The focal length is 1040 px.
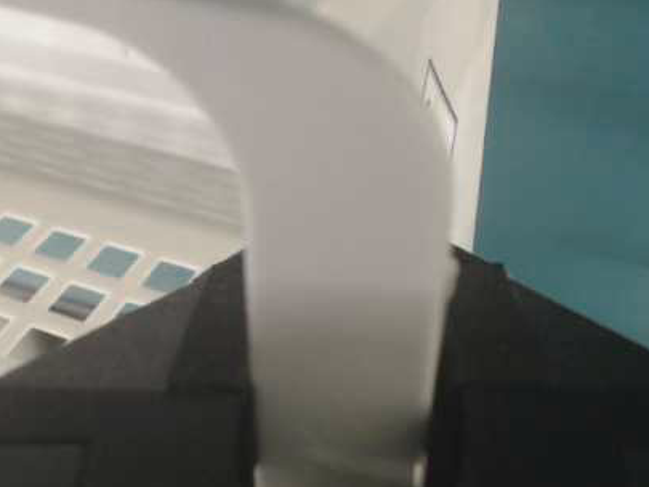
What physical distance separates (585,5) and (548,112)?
0.057m

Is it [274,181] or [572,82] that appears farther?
[572,82]

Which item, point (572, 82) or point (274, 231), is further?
point (572, 82)

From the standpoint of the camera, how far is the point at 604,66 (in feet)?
1.588

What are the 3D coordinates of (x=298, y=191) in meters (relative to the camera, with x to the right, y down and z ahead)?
(-0.002, -0.005, 0.095)

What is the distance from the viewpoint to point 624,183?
51.1 centimetres

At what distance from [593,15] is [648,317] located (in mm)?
166

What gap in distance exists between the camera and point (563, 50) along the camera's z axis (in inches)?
19.23

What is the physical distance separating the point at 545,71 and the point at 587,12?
3.6 cm

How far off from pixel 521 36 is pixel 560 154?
64 mm

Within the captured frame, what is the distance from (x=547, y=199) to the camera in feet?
1.746

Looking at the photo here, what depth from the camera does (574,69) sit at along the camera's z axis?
0.491 metres

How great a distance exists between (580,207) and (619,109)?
0.058 meters

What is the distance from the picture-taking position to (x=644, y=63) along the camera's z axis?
47.6 cm

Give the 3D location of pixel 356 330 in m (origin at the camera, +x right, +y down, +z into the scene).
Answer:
(0.003, 0.009, 0.102)

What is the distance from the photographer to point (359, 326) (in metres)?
0.102

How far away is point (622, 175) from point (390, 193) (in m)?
0.439

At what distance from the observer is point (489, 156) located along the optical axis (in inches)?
20.98

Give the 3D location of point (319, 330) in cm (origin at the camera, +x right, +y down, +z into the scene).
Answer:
(0.0, 0.9, 10.3)

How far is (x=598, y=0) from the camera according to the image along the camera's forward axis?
18.47 inches
